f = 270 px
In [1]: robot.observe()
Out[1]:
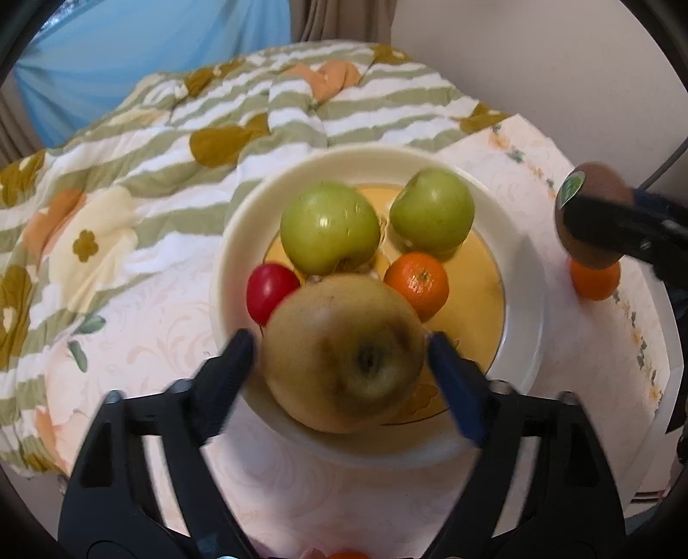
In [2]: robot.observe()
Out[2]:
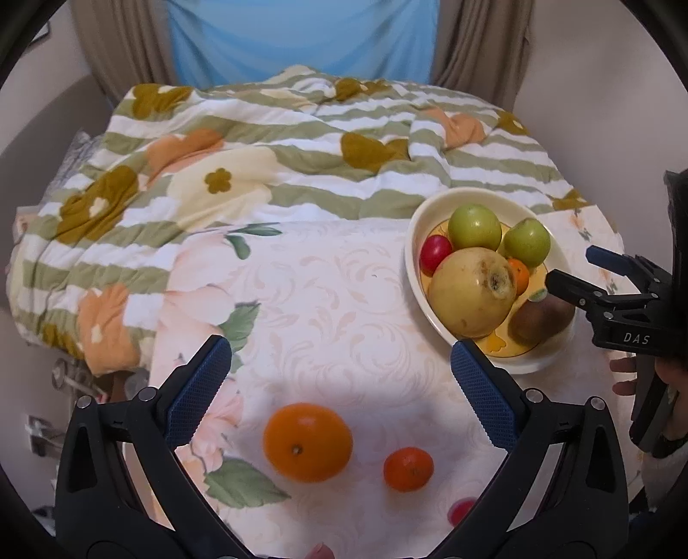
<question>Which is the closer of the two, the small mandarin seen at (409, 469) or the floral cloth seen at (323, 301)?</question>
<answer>The small mandarin, it seems.</answer>
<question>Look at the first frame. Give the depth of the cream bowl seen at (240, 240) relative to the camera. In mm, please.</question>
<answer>I'd say 145 mm.</answer>
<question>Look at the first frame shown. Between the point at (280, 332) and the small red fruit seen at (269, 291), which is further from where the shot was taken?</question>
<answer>The small red fruit seen at (269, 291) lies farther out.</answer>
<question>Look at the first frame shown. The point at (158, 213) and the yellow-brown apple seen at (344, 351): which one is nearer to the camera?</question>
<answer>It looks like the yellow-brown apple seen at (344, 351) is nearer.</answer>
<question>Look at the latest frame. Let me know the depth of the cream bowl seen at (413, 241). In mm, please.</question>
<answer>Maybe 223 mm.</answer>
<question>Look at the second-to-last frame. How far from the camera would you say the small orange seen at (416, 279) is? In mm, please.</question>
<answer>Somewhere near 131 mm.</answer>
